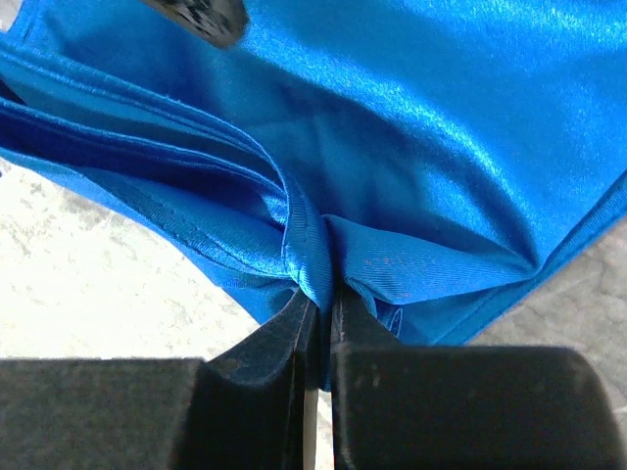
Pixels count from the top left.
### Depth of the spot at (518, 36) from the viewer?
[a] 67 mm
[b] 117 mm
b

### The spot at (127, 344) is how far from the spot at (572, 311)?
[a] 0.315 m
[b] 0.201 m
b

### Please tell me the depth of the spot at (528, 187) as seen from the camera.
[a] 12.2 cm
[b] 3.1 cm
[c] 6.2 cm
a

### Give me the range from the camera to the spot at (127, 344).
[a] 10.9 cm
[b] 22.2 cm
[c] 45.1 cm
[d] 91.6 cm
b

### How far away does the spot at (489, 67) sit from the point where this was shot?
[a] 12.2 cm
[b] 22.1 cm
a

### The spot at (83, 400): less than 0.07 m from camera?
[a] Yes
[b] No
a

